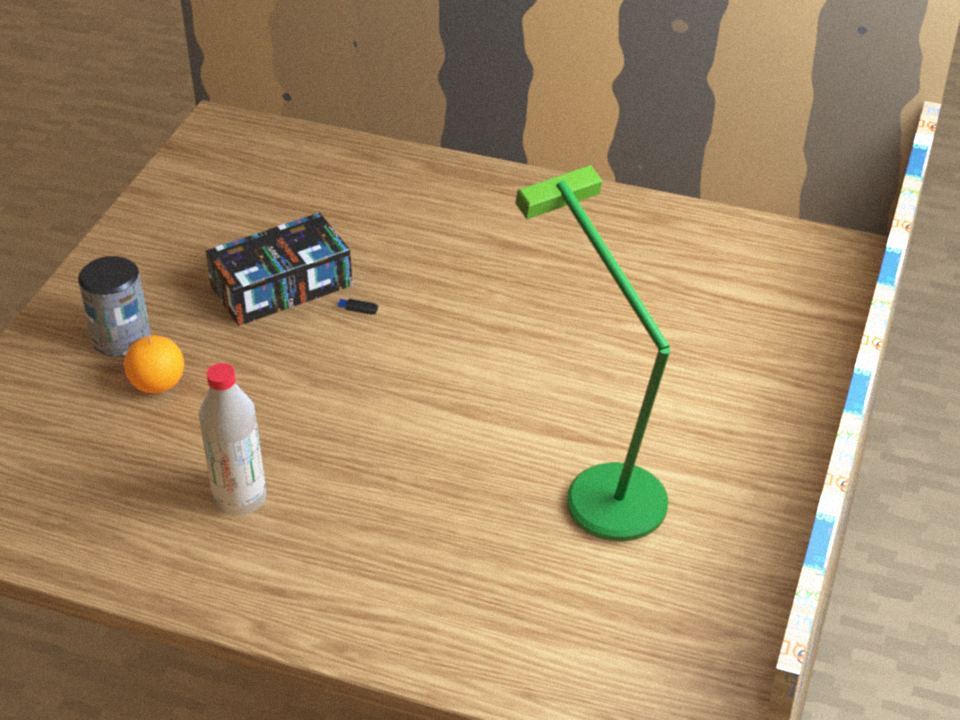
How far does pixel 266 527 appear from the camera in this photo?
5.968 ft

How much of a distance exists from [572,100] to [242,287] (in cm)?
54.3

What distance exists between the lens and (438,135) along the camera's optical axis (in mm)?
2353

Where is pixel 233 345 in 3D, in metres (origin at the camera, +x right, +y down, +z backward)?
(-0.313, -0.018, -2.047)

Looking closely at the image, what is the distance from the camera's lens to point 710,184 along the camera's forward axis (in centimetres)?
224.8

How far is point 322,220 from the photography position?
213.5cm

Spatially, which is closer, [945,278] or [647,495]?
[647,495]

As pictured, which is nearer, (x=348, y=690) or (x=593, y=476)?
(x=348, y=690)

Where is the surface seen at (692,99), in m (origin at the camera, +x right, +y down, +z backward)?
(0.286, -0.351, -2.168)

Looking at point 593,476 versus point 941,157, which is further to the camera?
point 941,157

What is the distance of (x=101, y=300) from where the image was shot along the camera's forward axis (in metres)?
1.964

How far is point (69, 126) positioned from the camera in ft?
11.655

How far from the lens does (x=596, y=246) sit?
1.653 m

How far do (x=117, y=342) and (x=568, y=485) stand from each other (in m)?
0.598

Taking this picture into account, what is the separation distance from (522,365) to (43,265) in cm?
150.6

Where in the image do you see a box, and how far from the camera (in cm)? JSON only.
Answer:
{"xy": [279, 268], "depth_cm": 206.1}

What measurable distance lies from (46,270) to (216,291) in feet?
3.900

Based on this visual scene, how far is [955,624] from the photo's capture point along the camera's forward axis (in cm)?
252.3

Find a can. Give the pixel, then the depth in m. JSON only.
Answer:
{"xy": [113, 304], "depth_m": 1.970}
